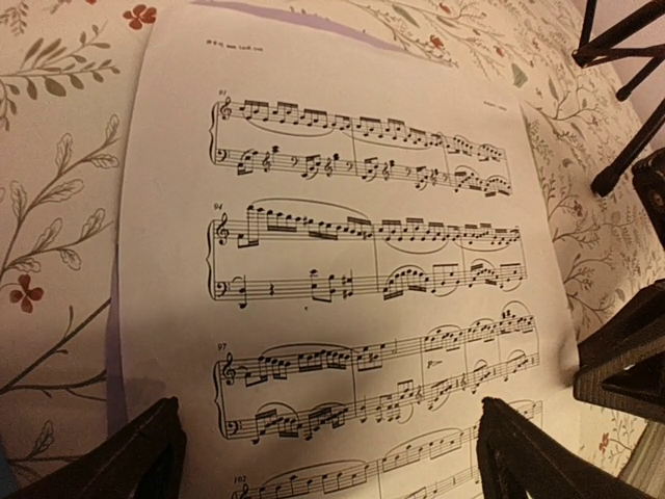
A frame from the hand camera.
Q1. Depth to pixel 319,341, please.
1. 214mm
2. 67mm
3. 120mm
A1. 3

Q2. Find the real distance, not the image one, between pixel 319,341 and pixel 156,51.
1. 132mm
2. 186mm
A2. 1

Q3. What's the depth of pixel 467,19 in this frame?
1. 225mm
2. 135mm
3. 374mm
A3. 1

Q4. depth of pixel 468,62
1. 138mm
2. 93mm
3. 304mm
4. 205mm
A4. 4

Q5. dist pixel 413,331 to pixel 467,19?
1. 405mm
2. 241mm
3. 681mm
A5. 2

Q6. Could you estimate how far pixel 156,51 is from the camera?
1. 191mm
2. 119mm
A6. 2

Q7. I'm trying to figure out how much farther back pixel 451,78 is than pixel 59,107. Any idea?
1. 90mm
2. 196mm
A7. 1

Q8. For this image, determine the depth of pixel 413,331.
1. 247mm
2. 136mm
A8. 2

